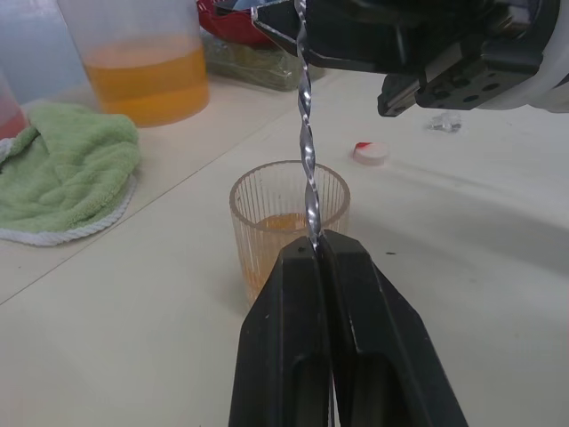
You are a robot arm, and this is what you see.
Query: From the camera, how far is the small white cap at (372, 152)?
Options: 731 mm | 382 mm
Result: 382 mm
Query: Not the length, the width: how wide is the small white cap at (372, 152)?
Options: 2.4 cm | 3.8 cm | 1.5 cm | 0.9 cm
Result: 3.8 cm
